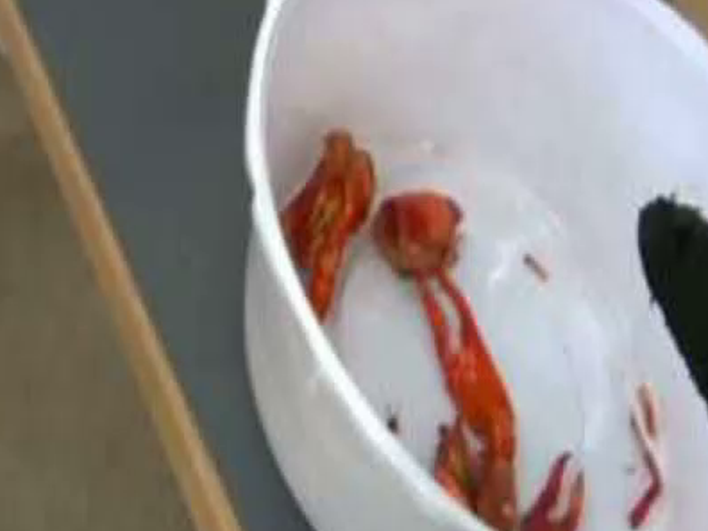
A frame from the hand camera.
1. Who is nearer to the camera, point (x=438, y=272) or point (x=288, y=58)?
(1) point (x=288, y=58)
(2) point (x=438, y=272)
(1)
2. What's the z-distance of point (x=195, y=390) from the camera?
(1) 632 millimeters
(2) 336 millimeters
(2)
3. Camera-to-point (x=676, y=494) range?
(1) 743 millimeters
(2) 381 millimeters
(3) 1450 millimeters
(2)
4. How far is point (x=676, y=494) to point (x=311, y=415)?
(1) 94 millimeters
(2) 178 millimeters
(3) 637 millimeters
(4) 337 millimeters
(2)
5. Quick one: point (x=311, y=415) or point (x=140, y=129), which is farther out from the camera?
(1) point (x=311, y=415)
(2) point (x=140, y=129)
(2)
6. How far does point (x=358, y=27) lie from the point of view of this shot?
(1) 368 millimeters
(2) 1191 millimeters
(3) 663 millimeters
(1)
